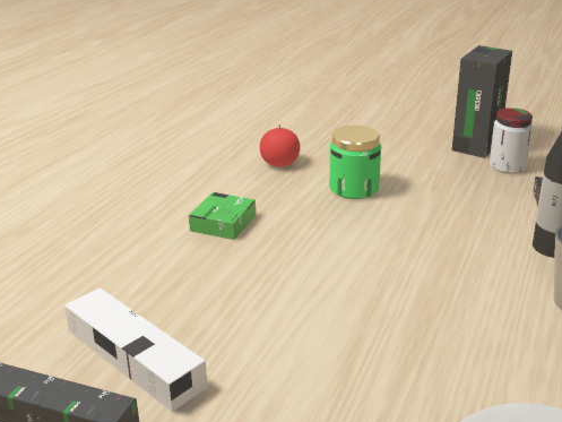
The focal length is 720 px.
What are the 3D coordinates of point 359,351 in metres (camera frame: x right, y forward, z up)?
(0.090, 0.828, -0.160)

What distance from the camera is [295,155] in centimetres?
123.0

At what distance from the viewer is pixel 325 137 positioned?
1363 mm

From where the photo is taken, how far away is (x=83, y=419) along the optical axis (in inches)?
27.42

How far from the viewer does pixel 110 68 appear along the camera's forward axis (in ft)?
5.689

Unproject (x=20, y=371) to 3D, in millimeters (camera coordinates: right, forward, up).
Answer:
(-258, 754, -159)

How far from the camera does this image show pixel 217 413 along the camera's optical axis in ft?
2.471

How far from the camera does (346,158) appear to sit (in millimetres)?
1108

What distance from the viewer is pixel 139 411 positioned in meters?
0.760

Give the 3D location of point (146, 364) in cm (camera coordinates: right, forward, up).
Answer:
(-13.7, 76.4, -15.7)

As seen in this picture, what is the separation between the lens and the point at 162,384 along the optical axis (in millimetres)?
749

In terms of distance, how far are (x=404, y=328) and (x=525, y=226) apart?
0.319 metres

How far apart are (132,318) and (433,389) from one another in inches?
13.46

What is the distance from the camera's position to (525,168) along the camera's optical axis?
3.988 feet
